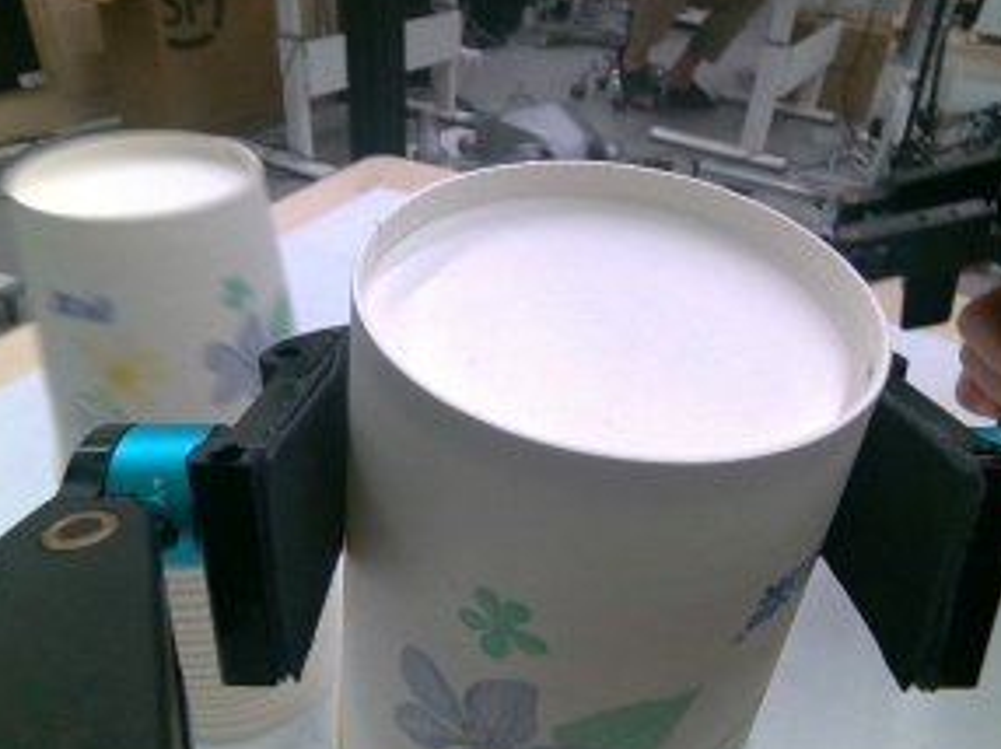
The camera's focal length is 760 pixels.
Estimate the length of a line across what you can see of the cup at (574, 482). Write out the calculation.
Actual size ≈ 5.2 cm
Opposite edges: (351, 472), (837, 494)
Apparent size = sqrt((837 - 351)^2 + (494 - 472)^2) = 486 px
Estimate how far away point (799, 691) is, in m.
0.273
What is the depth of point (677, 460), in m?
0.066
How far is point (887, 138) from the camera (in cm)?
163.4
